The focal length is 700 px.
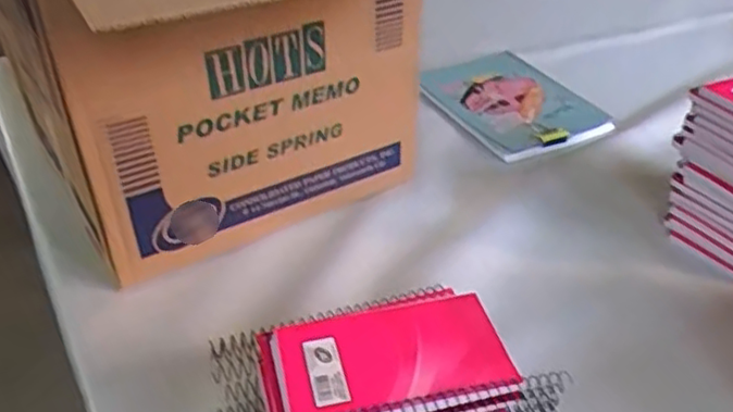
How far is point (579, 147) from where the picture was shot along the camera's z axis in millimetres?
760

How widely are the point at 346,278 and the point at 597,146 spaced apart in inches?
13.49

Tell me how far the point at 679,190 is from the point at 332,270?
1.051ft

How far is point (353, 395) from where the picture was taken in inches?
15.03

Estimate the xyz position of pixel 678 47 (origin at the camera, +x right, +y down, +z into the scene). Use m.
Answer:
(0.454, -0.231, 1.003)

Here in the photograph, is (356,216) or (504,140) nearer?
(356,216)

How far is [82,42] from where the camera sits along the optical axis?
1.216ft

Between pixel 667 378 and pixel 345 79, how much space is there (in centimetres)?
35.1

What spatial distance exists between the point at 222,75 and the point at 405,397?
11.28 inches

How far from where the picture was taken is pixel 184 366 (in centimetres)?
50.6

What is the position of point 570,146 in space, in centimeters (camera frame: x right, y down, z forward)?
(22.5, -6.6, 76.1)

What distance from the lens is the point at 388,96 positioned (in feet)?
2.11

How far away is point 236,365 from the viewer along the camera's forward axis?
1.471 ft

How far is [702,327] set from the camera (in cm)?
53.9

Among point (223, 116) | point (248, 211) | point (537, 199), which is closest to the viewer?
point (223, 116)

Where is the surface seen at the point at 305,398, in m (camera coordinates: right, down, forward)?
(-0.034, 0.106, 0.383)

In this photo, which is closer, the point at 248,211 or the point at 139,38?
the point at 139,38

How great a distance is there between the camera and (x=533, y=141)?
76.1 centimetres

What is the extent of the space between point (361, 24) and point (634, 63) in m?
0.58

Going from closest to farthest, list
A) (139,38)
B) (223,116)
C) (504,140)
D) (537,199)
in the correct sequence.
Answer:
(139,38) < (223,116) < (537,199) < (504,140)

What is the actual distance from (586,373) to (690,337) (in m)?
0.10

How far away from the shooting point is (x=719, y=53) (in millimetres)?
981

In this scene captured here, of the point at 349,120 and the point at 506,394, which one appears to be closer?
the point at 506,394
